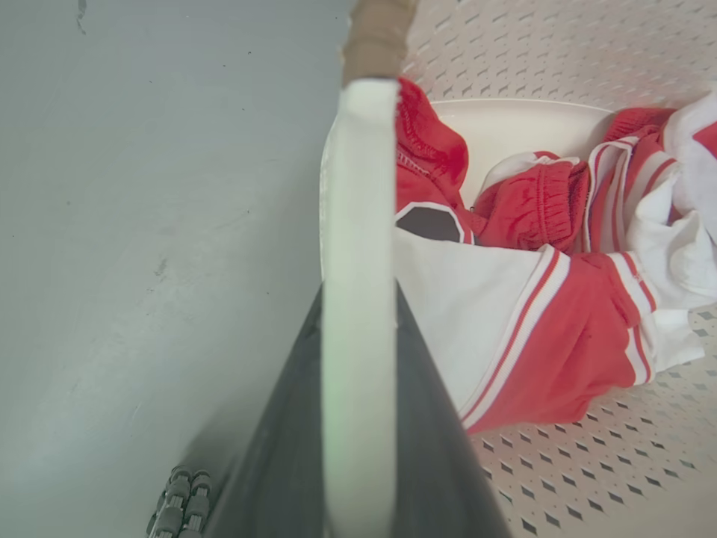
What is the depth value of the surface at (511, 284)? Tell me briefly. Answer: The surface at (511, 284) appears at a camera distance of 189 mm.
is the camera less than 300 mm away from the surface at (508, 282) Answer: yep
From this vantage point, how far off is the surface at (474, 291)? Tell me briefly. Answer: The surface at (474, 291) lies at roughly 188 mm from the camera.
